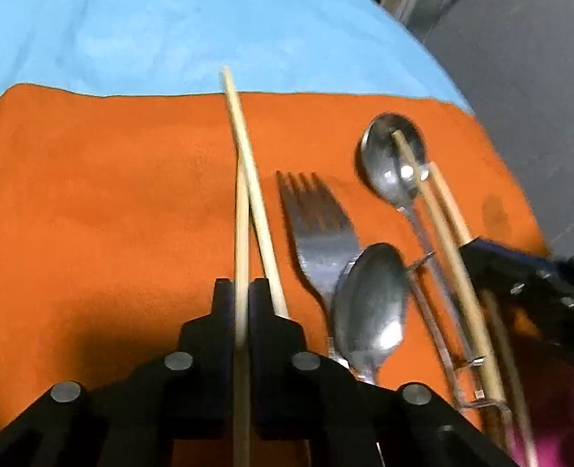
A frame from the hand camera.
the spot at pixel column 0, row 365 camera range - 89 mm.
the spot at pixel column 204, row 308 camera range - 122 mm.
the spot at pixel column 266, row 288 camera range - 115 mm.
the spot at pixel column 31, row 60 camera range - 135 mm.
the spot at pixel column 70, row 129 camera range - 133 mm.
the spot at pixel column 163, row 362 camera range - 78 mm.
